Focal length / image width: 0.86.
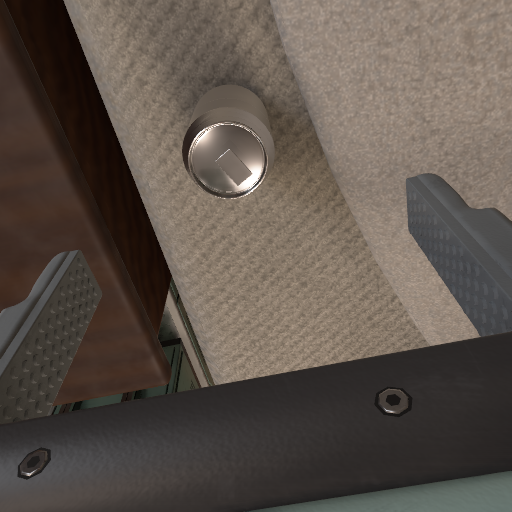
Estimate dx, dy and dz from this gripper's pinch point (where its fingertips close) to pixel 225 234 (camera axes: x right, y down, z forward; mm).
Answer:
(-27, -16, 301)

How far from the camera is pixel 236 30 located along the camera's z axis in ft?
1.172

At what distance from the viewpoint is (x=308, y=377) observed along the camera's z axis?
6.4cm

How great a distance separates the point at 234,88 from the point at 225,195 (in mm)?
98

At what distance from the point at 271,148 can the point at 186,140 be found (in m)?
0.059

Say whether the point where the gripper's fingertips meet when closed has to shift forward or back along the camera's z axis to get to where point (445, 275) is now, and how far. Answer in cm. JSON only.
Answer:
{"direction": "back", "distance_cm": 3.2}

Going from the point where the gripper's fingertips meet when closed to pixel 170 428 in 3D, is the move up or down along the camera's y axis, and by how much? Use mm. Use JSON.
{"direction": "down", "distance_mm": 30}

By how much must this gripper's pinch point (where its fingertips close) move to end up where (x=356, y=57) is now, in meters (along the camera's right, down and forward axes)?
(0.071, -0.127, 0.143)

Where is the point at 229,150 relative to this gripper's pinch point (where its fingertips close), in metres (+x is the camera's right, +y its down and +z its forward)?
(-0.014, -0.065, 0.146)

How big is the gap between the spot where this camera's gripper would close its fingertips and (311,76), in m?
0.203

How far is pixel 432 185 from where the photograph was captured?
13.2cm

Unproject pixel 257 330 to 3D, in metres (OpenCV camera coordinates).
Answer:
(0.002, 0.088, 0.522)

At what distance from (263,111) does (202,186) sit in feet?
0.274

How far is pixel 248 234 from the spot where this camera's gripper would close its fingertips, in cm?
30.3

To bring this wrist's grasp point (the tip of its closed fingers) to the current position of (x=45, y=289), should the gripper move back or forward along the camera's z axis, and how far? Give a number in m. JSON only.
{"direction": "back", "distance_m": 0.020}

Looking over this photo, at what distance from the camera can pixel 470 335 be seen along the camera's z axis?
1.403 feet

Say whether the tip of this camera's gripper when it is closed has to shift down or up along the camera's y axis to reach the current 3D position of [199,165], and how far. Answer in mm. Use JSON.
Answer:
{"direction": "up", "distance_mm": 57}

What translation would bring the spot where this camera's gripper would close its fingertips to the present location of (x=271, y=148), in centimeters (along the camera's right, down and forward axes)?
(1.5, -6.9, 15.5)

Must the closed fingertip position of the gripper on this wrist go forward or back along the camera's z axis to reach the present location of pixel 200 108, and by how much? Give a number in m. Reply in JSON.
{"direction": "forward", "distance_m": 0.171}

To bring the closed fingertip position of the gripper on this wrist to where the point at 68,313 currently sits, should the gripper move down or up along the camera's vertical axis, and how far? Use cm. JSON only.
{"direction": "down", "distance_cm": 2.3}
